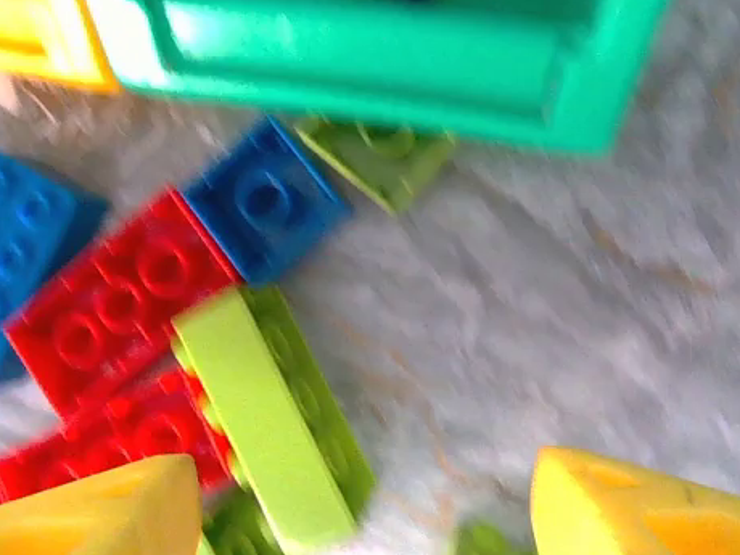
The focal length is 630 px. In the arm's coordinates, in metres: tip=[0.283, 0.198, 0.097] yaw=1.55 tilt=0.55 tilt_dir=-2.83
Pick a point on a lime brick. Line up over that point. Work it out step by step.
Lime brick: pixel (272, 419)
Where the gripper would land: (423, 392)
Offset right in the picture ≈ -0.032 m
Offset up in the picture ≈ -0.002 m
Picture right, in the arm's axes = (cos(yaw), sin(yaw)) = (cos(1.55), sin(1.55)) = (0.021, 1.000)
Picture up, in the arm's axes = (-sin(yaw), cos(yaw)) = (-1.000, 0.021)
Move = offset right · picture right + offset up · picture up = -0.032 · (0.021, 1.000) + (-0.002) · (-1.000, 0.021) = (0.001, -0.032) m
Target = tip + move = (0.283, 0.198) + (0.001, -0.032) = (0.284, 0.166) m
Distance to move = √(0.001² + (-0.032)²) = 0.032 m
Lined up to begin with (within 0.02 m)? 0.032 ≥ 0.02, so no
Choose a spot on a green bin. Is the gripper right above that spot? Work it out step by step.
Green bin: pixel (357, 60)
Where the gripper would land: (423, 392)
Offset right in the picture ≈ -0.008 m
Offset up in the picture ≈ 0.080 m
Picture right, in the arm's axes = (cos(yaw), sin(yaw)) = (cos(1.55), sin(1.55)) = (0.021, 1.000)
Picture up, in the arm's axes = (-sin(yaw), cos(yaw)) = (-1.000, 0.021)
Move = offset right · picture right + offset up · picture up = -0.008 · (0.021, 1.000) + 0.080 · (-1.000, 0.021) = (-0.080, -0.006) m
Target = tip + move = (0.283, 0.198) + (-0.080, -0.006) = (0.203, 0.192) m
Distance to move = √((-0.080)² + (-0.006)²) = 0.080 m
Lined up (within 0.02 m)? 0.080 ≥ 0.02, so no
